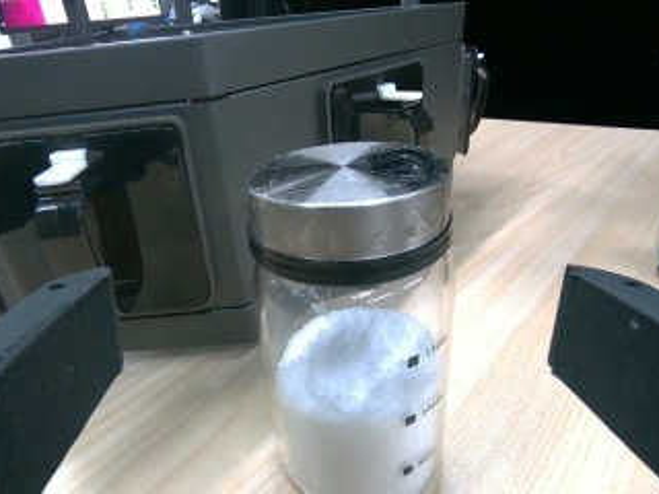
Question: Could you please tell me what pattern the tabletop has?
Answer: Light wood grain

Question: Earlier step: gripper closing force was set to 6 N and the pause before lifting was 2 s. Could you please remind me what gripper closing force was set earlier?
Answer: 6 N

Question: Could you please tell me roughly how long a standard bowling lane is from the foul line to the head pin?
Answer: It is about 18.3 metres, or 60 feet, from the foul line to the head pin.

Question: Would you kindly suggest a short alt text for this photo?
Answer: A clear jar of white granular contents with a metal lid stands on a table in front of a dark grey unit.

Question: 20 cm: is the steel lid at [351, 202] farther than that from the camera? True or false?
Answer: False.

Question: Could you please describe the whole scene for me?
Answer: A clear container with a shiny metal lid, partly filled with a white granular substance, stands on a light wooden table. Behind it is a dark grey unit with glossy black panels and handles with white tops. Two dark gripper jaws come in from the left and right edges.

